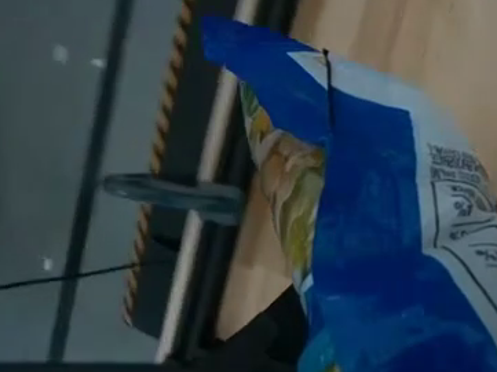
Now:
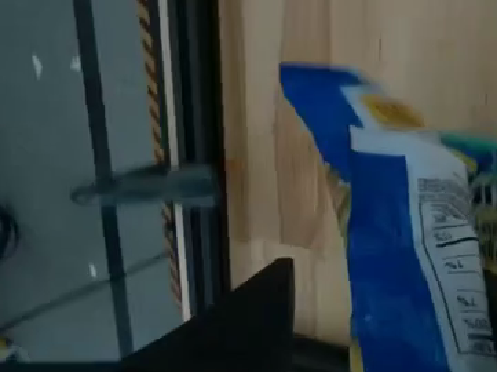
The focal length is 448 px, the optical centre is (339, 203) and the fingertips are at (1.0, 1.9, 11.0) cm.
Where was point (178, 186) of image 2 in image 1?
[213, 198]
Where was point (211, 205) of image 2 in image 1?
[229, 224]
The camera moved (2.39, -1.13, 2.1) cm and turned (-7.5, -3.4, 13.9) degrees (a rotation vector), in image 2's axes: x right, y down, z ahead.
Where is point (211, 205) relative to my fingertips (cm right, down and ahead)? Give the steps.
Same point in image 1: (229, 224)
Lens distortion: small
Corrected for the turn = (229, 224) rotated by (7.5, 3.4, -13.9) degrees = (258, 188)
Shift in x = 258 - 211 = 47 px
Pixels from centre = 258 - 339 = -81 px
Depth = (focal length * move right - pixels from centre * move ahead) / shift = (448 * 2.39 - (-81) * 2.1) / 47 = (1070.72 - (-170.1)) / 47 = 1240.82 / 47 = 26.4 cm
Right of the camera = (x - centre x) * depth / focal length = (211 - 339) * 26.4 / 448 = -7.5 cm
Down from the camera = (y - centre y) * depth / focal length = (205 - 203) * 26.4 / 448 = 0.1 cm
From the fingertips = (right, down, depth) - fingertips = (-7.5, 0.1, 26.4) - (1.0, 1.9, 11.0) = (-8.5, -1.8, 15.4) cm
Between the fingers? no
